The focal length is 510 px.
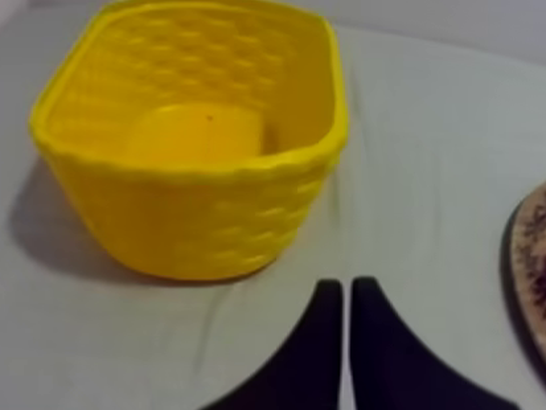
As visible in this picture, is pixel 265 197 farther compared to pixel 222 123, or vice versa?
pixel 222 123

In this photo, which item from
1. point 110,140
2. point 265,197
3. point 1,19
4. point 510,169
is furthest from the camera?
point 1,19

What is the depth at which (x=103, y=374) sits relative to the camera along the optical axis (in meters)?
0.30

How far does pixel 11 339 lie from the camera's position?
1.020ft

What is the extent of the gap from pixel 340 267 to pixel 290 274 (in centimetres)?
3.9

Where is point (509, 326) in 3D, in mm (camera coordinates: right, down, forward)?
(174, 91, 345)

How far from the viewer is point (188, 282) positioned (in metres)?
0.36

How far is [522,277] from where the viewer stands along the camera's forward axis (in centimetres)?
36.4

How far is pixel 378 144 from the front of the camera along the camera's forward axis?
0.51m

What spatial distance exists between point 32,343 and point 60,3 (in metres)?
0.59

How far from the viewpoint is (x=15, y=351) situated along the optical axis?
304 mm

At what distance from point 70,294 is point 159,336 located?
0.08 meters

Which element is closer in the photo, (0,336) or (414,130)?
(0,336)

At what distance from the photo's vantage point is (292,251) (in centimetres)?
39.2

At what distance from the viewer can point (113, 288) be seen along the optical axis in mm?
353

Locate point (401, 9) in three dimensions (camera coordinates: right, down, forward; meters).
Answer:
(0.177, -0.278, 0.673)

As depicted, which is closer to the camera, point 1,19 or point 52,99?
point 52,99

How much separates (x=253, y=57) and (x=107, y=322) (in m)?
0.26

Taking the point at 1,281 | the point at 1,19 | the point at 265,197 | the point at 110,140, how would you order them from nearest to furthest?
the point at 265,197 → the point at 1,281 → the point at 110,140 → the point at 1,19

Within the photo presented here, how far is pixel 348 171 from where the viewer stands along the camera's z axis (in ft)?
1.54

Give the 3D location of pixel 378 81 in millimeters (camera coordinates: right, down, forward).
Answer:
(126, -150, 599)

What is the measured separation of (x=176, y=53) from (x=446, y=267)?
29.5 centimetres

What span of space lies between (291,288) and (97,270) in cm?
14.5
